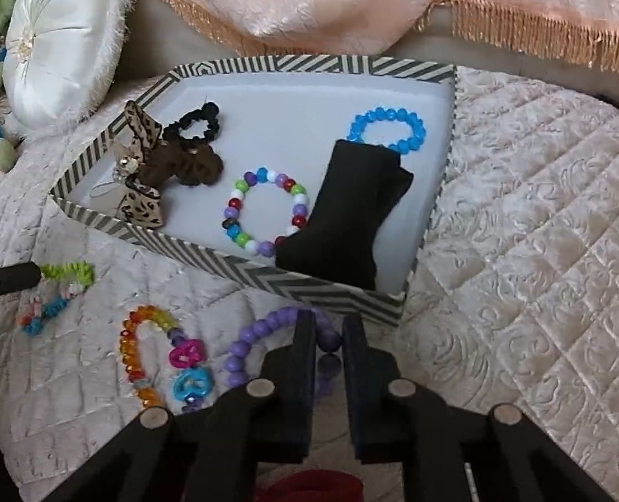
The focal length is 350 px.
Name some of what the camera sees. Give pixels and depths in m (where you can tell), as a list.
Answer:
- purple bead bracelet (255,338)
- striped tray (205,251): 0.177 m
- multicolour bead bracelet (267,212)
- white round cushion (65,31): 0.333 m
- blue bracelet (387,127)
- black pouch (345,215): 0.170 m

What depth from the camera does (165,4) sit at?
15.86 inches

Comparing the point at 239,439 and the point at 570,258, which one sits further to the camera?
the point at 570,258

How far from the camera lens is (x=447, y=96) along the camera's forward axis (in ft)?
0.844

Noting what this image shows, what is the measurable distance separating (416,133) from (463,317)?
145 mm

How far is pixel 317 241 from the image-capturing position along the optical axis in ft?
0.548

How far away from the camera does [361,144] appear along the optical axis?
8.19 inches

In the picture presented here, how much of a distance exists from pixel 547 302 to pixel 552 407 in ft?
0.196

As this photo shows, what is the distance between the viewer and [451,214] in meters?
0.201

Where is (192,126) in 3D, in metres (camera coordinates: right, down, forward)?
(-0.122, -0.126, 0.321)

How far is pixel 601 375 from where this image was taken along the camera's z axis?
121 millimetres

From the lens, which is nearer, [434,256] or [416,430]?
[416,430]

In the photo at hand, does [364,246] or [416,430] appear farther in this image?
[364,246]

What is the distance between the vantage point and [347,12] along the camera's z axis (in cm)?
28.2

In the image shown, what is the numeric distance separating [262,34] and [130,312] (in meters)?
0.318

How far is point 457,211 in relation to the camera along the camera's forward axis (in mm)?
202

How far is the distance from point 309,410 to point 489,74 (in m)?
0.360

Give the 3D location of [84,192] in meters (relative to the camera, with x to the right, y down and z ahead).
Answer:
(-0.233, -0.057, 0.296)
